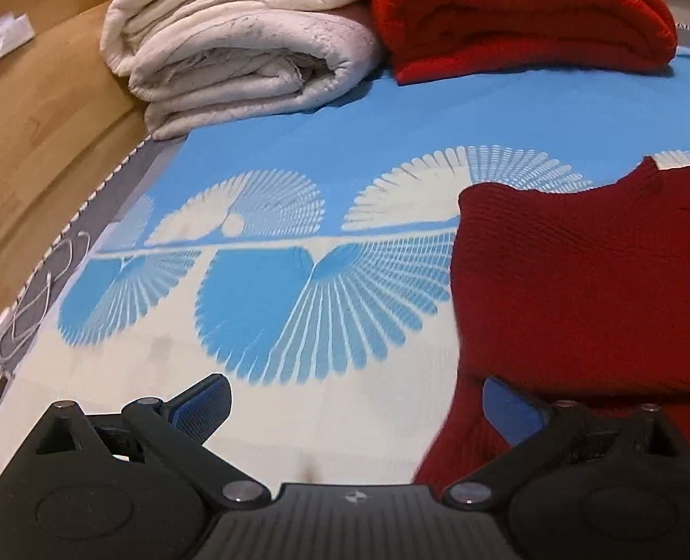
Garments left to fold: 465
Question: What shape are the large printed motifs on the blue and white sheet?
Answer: Fan-like half circles

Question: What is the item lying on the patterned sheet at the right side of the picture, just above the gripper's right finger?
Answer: It is a dark red knitted garment that looks like a sweater.

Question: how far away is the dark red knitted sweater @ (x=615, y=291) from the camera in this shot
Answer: Roughly 23.5 centimetres from the viewpoint.

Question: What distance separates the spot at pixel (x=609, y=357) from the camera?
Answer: The camera is 20.1 centimetres from the spot at pixel (x=609, y=357).

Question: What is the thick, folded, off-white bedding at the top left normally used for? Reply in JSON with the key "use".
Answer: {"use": "keeping a person warm in bed"}

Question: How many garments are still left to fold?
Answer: There are 465 garments left to fold.

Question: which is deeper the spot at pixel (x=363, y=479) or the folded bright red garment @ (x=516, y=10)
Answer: It would be the folded bright red garment @ (x=516, y=10).

